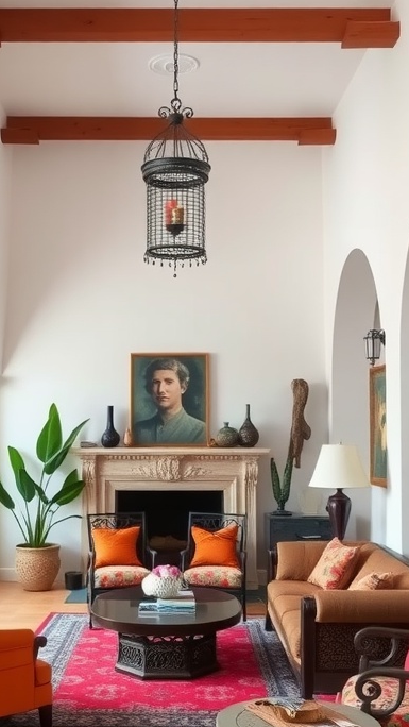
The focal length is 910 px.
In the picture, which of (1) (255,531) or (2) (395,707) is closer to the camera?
(2) (395,707)

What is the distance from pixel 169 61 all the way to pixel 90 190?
7.65ft

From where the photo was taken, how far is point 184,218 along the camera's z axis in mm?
6143

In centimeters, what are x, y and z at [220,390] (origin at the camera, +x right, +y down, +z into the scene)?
(17, 29, 955)

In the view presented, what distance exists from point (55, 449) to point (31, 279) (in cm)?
186

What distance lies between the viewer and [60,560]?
924 cm

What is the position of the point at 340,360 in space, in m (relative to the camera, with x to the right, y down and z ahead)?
(1.36, -0.02, 9.18)

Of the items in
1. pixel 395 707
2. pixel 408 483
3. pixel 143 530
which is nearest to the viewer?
pixel 395 707

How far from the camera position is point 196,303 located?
961 centimetres

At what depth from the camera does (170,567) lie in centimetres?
646

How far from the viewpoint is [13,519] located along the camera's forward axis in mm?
9454

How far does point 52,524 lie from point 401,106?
538cm

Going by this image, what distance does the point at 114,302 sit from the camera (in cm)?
959

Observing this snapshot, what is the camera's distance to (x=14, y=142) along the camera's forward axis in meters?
9.08

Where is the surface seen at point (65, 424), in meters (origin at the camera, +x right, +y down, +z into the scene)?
(-1.47, 0.65, 9.52)

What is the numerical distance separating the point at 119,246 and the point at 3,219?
1.24m

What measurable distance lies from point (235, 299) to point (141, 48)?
3.02 meters

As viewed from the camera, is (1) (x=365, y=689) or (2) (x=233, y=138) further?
(2) (x=233, y=138)

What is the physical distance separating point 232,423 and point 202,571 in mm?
2205

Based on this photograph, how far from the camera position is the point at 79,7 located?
6544 mm

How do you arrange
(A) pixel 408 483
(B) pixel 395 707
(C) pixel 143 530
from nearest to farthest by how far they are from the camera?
1. (B) pixel 395 707
2. (A) pixel 408 483
3. (C) pixel 143 530

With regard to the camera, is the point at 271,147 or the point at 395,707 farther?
the point at 271,147

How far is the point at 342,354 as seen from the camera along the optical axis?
916 cm
